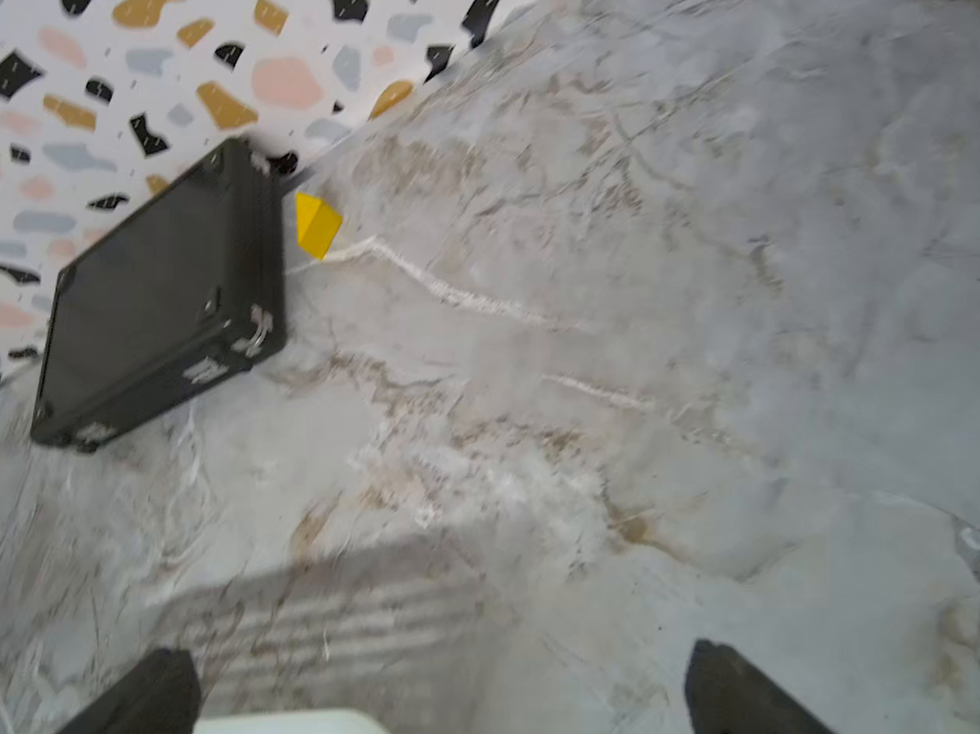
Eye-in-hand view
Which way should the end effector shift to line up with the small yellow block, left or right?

left

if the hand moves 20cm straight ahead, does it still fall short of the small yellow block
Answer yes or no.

yes

